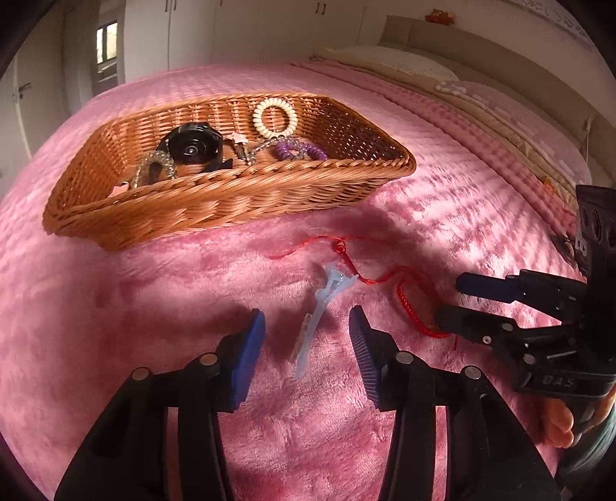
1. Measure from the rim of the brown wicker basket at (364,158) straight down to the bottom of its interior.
1.8 in.
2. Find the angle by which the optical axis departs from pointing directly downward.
41 degrees.
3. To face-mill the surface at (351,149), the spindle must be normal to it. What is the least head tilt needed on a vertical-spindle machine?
71 degrees.
